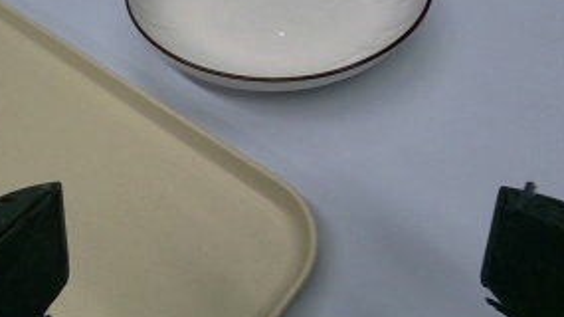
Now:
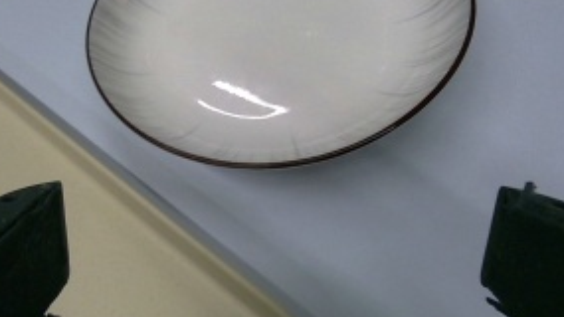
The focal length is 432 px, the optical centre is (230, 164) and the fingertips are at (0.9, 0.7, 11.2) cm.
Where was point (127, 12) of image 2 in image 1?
out of view
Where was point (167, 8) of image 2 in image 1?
out of view
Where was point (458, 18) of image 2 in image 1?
out of view
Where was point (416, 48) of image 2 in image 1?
[388, 20]
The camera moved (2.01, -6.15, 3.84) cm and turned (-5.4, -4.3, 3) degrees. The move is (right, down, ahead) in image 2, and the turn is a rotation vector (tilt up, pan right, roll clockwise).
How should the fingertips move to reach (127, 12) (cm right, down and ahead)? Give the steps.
Match in image 1: out of view, so can't triangulate
Depth by eye ≈ 23.3 cm
Right of the camera = (x - centre x) × depth / focal length = (127 - 230) × 23.3 / 432 = -5.6 cm
Down from the camera = (y - centre y) × depth / focal length = (12 - 164) × 23.3 / 432 = -8.2 cm
Offset = (right, down, depth) - fingertips = (-5.6, -8.2, 23.3) - (0.9, 0.7, 11.2) = (-6.5, -8.9, 12.1) cm
Between the fingers? no
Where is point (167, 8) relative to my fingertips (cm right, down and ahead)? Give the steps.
Match in image 1: out of view, so can't triangulate
Depth by eye ≈ 24.9 cm
Right of the camera = (x - centre x) × depth / focal length = (167 - 230) × 24.9 / 432 = -3.6 cm
Down from the camera = (y - centre y) × depth / focal length = (8 - 164) × 24.9 / 432 = -9.0 cm
Offset = (right, down, depth) - fingertips = (-3.6, -9.0, 24.9) - (0.9, 0.7, 11.2) = (-4.5, -9.7, 13.7) cm
Between the fingers? no
